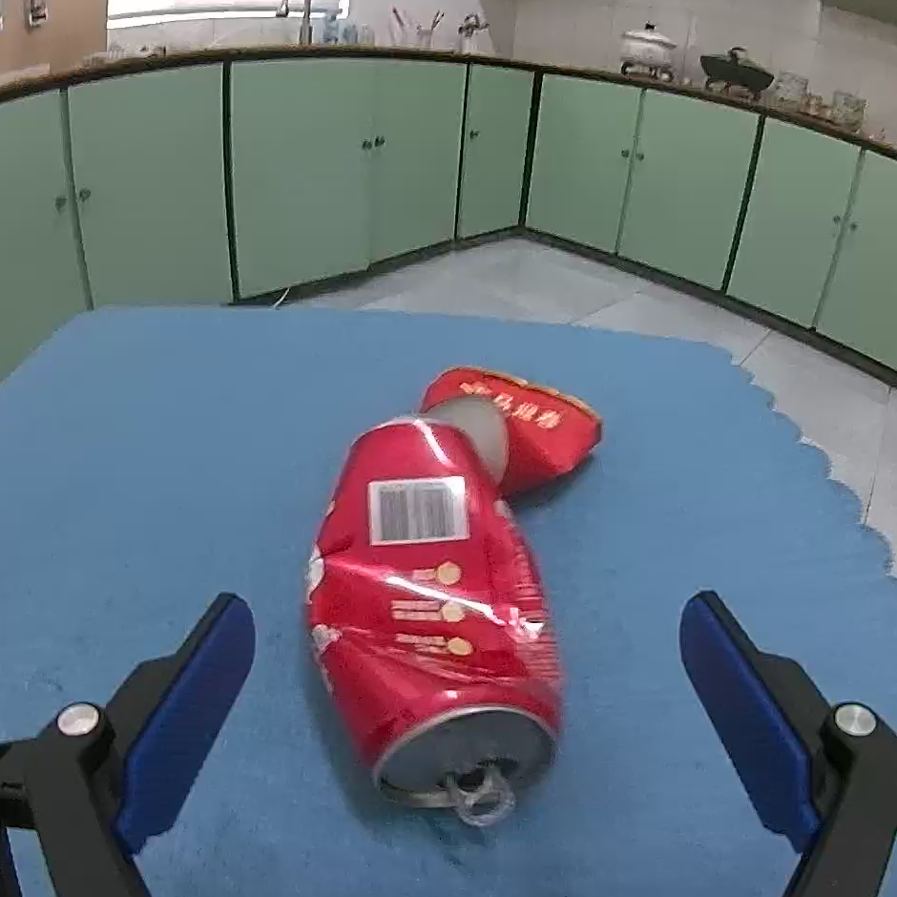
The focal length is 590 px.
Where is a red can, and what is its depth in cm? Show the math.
Position in the image: (432, 595)
Edges: (314, 650), (543, 597)
Size in the image = sqrt((543 - 314)**2 + (650 - 597)**2) = 235 px
Actual size ~ 7.5 cm
Depth = focal length * actual size / size in the image = 590 * 7.5 / 235 = 18.8 cm
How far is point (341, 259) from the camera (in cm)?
172.8
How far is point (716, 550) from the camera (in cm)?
25.2
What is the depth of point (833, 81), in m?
1.67
